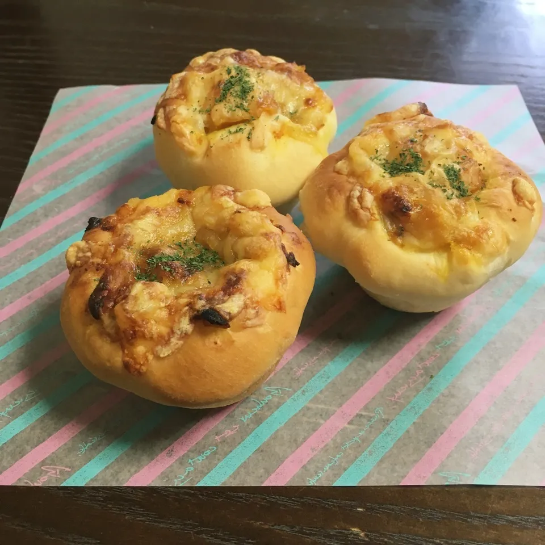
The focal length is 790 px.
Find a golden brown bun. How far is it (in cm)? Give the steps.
Location: (187, 294)
Edges: (62, 327), (314, 262)
Apparent size = √((314 - 62)² + (327 - 262)²) = 260 px
Actual size ≈ 8.0 cm
Depth = focal length · actual size / apparent size = 790 · 8.0 / 260 = 24.3 cm
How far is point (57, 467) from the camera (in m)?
0.250
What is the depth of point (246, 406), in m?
0.265
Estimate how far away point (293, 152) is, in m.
0.288
